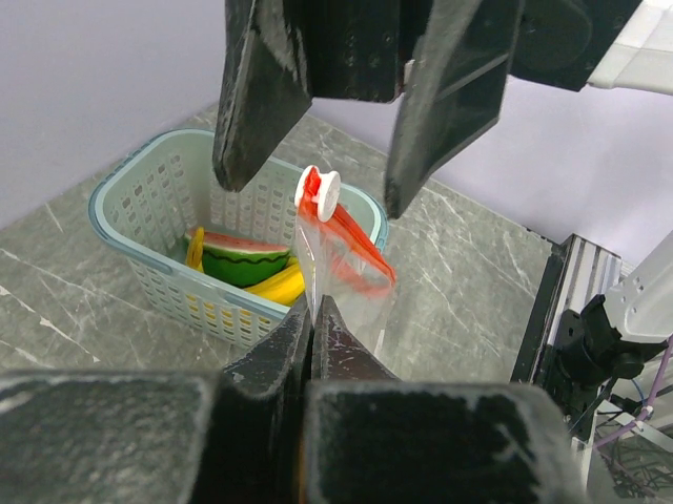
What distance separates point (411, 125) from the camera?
0.107 metres
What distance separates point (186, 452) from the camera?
0.031 metres
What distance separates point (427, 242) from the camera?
0.702 metres
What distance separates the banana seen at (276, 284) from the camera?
0.534 metres
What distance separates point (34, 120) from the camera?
0.530 metres
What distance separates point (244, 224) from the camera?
0.599 metres
